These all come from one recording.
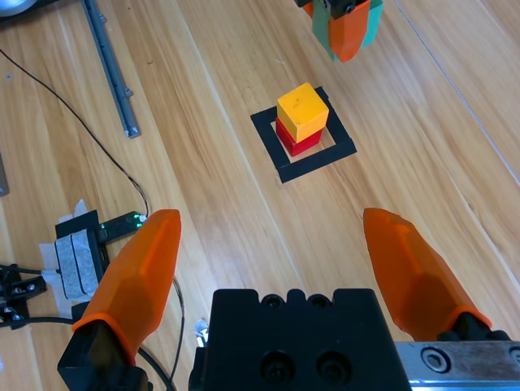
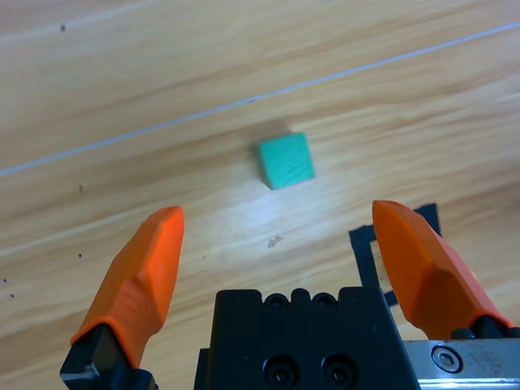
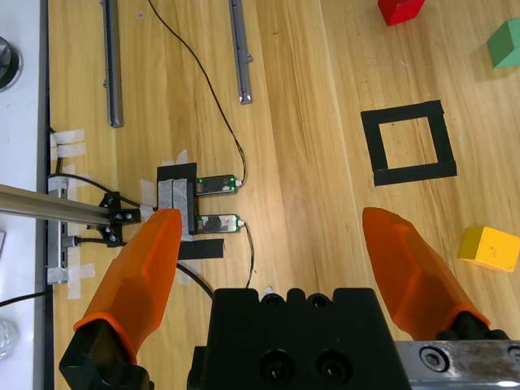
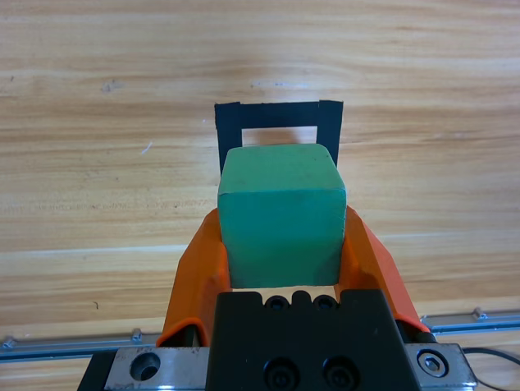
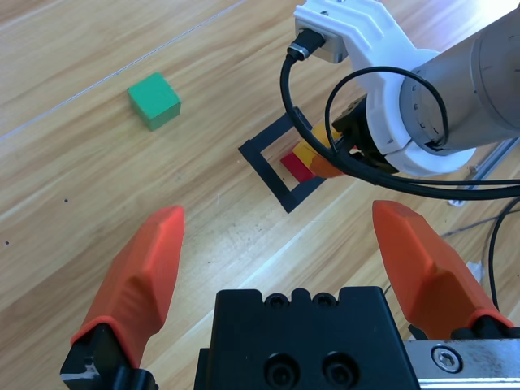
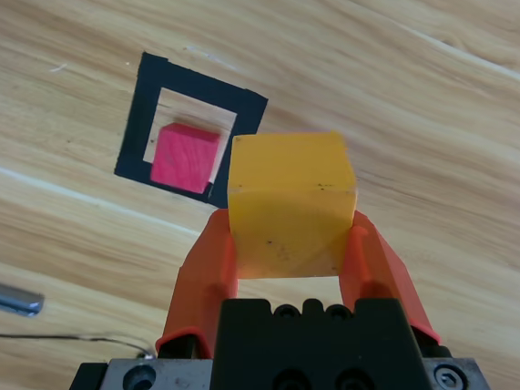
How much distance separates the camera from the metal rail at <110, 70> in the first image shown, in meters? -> 0.434
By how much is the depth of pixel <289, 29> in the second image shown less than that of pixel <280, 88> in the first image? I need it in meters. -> 0.134
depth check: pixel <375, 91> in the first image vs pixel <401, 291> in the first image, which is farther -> pixel <375, 91> in the first image
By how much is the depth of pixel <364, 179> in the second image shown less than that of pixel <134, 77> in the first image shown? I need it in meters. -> 0.117
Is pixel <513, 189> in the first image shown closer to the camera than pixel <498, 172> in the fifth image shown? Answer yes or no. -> yes
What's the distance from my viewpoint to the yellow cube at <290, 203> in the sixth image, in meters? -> 0.118
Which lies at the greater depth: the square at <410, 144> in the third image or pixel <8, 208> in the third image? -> square at <410, 144> in the third image
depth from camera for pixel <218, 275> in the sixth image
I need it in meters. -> 0.105
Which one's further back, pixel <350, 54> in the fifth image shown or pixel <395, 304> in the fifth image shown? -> pixel <395, 304> in the fifth image shown
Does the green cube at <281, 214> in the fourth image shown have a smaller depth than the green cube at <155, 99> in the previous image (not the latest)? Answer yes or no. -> yes
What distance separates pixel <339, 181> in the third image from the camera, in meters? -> 0.411
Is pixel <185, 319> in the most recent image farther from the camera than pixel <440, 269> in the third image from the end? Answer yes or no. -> no
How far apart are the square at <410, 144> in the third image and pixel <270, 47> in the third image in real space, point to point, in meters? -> 0.234
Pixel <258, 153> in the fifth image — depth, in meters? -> 0.404
